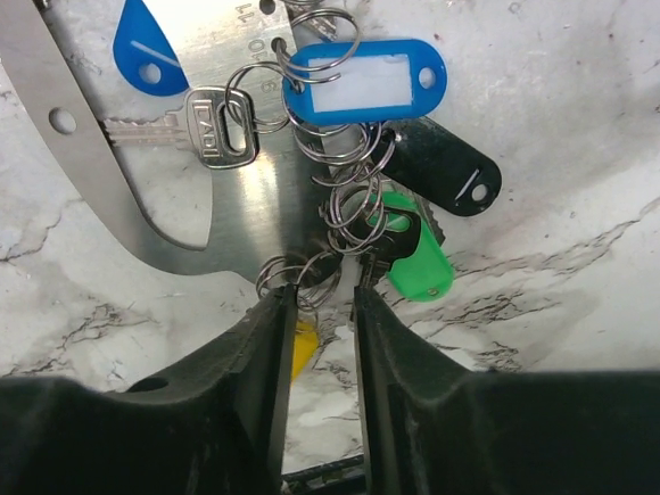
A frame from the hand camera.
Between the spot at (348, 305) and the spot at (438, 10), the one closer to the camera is the spot at (438, 10).
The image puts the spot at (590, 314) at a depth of eighteen centimetres.
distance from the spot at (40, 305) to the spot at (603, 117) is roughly twenty-one centimetres
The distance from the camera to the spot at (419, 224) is fifteen centimetres.
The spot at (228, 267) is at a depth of sixteen centimetres.
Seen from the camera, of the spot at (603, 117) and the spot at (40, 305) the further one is the spot at (40, 305).
